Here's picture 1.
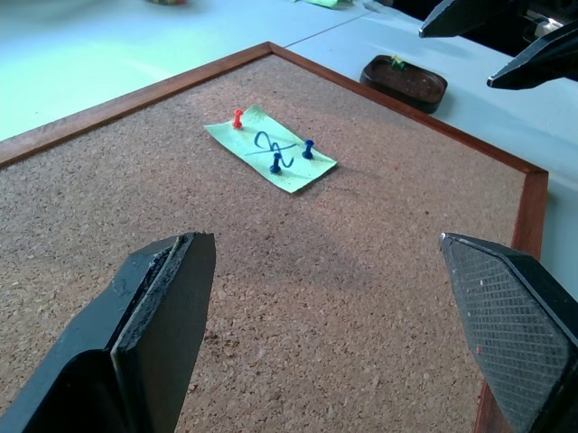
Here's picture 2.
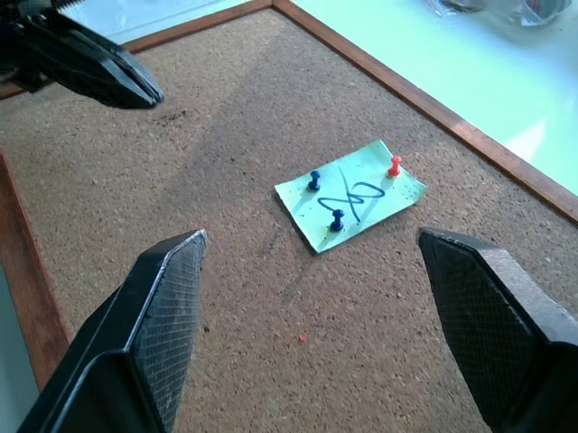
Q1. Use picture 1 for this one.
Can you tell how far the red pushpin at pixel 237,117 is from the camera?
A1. The camera is 0.255 m from the red pushpin at pixel 237,117.

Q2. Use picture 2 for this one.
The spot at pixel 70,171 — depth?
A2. About 0.235 m.

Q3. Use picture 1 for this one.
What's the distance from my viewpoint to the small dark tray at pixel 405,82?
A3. I'd estimate 0.376 m.

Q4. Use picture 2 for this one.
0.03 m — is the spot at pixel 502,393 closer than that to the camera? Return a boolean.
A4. False

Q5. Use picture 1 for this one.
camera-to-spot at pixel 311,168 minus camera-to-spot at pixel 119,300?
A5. Around 0.180 m deeper.

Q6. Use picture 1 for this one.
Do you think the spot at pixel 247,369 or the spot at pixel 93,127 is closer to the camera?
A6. The spot at pixel 247,369 is nearer.

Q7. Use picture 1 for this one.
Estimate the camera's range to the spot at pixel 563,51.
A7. Roughly 0.183 m from the viewpoint.

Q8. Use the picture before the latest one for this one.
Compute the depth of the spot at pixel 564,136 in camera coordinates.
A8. 0.383 m, roughly.

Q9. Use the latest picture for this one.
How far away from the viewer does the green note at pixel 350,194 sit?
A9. 0.223 m from the camera.

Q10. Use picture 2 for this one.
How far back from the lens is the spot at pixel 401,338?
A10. Roughly 0.173 m.

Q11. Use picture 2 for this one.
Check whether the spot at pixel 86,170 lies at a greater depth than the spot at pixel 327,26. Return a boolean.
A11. False

